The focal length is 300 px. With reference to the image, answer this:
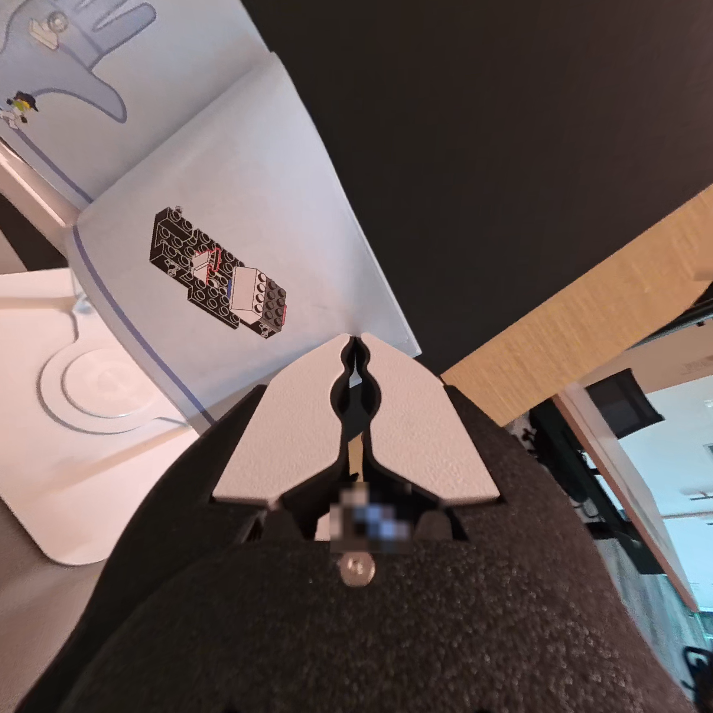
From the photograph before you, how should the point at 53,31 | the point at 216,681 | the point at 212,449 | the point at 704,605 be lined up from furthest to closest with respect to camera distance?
1. the point at 704,605
2. the point at 53,31
3. the point at 212,449
4. the point at 216,681

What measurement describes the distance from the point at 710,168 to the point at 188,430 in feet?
1.180

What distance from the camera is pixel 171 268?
12.1 cm

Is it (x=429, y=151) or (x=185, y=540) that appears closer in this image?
(x=185, y=540)

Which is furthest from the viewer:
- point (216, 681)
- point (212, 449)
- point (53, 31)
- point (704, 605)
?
point (704, 605)

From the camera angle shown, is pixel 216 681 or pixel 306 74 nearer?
pixel 216 681

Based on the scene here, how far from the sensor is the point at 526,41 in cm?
10.6

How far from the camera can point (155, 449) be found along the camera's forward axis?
9.94 inches

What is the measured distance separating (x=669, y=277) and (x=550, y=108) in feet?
0.278

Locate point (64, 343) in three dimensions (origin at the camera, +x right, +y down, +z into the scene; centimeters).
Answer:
(-23.7, -1.0, 24.2)

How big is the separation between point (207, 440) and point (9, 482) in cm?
22.5

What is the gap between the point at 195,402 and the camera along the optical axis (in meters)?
0.129

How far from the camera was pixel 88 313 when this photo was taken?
261 millimetres

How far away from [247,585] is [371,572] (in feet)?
0.065

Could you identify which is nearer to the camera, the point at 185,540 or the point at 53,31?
the point at 185,540

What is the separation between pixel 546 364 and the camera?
13.9cm

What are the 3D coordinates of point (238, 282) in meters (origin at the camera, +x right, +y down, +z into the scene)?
(-0.049, -0.030, 0.124)

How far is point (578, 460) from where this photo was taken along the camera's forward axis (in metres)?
1.387

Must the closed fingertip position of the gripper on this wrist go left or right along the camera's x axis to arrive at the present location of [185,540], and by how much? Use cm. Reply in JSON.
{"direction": "left", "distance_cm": 3.2}

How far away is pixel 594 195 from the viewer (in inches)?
4.64

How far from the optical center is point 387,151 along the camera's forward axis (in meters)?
0.117

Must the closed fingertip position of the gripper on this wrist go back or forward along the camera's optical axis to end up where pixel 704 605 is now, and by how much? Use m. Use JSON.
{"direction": "forward", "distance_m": 3.830}

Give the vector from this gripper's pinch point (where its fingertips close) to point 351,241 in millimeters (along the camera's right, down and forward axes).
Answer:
(-2, -40, -18)

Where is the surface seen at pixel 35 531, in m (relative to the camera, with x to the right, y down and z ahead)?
(-0.204, 0.112, 0.191)

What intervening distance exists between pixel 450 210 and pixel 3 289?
1.083 feet

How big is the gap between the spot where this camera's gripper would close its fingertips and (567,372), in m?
0.100

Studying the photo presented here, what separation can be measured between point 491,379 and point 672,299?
8.0 centimetres
